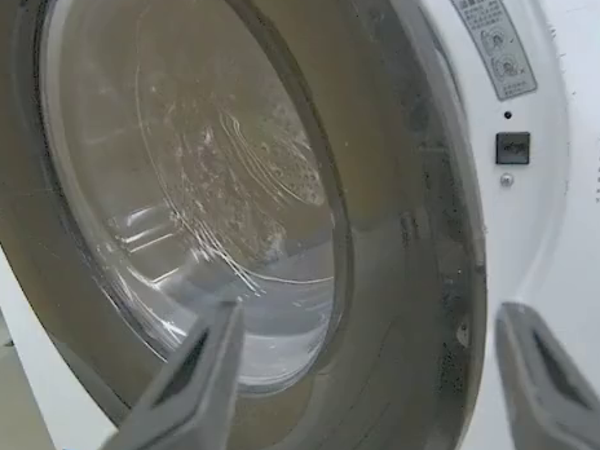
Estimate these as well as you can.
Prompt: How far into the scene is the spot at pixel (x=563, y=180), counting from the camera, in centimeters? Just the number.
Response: 39.8

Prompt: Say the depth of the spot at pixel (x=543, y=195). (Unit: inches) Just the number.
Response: 16.3

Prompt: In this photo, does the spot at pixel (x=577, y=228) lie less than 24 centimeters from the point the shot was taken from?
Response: no

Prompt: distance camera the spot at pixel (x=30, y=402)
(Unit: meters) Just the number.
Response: 1.102

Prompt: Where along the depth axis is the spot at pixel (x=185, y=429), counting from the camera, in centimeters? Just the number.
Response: 8.3

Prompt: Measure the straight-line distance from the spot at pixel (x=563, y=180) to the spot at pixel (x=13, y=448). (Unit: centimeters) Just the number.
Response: 92.8

